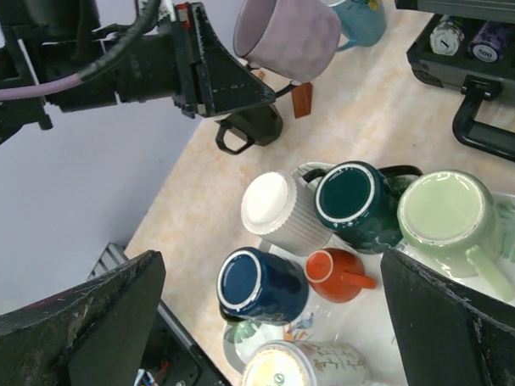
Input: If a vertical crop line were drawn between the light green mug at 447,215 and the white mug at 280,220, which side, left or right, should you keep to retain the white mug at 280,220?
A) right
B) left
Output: B) left
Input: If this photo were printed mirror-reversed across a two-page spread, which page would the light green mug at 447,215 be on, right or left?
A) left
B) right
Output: A) left
